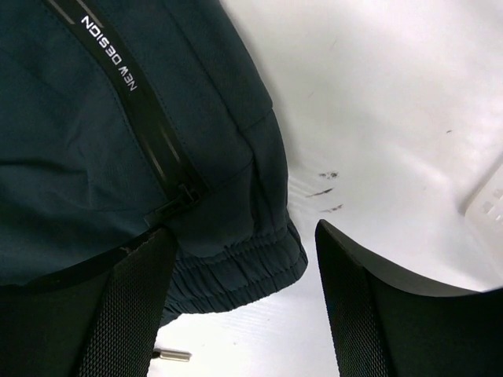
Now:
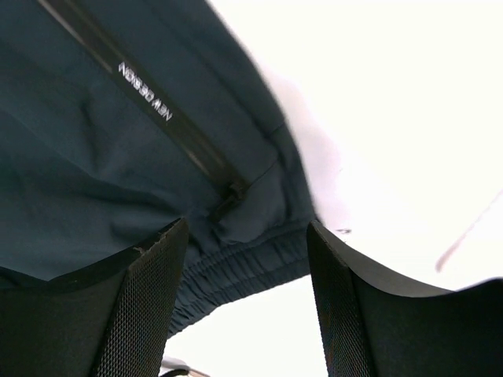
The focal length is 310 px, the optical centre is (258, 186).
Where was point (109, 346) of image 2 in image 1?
on the gripper
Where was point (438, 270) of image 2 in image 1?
[464, 213]
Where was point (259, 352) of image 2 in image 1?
[251, 323]
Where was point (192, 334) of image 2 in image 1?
hidden
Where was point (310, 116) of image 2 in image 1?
[253, 25]
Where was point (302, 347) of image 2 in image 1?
[301, 315]
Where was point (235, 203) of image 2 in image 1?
moved
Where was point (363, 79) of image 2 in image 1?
out of view
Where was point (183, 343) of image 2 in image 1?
hidden
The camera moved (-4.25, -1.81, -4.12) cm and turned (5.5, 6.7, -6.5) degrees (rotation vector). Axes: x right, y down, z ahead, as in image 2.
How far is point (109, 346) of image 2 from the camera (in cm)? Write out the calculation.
In image 1: it moves with the camera, so can't triangulate
Estimated depth ≈ 7.3 cm
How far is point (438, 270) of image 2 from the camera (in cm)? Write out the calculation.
In image 1: (464, 213)
Lens distortion: small
Without the rotation = (464, 213) rotated by (-5.5, -6.7, 6.5) degrees = (412, 261)
Parallax in x = 412 - 438 = -26 px
Pixels from centre = 412 - 258 = 154 px
Depth = (focal length * move right - pixels from centre * move ahead) / parallax = (310 * (-4.25) - 154 * (-4.12)) / (-26) = (-1317.5 - (-634.48)) / (-26) = -683.02 / (-26) = 26.3 cm
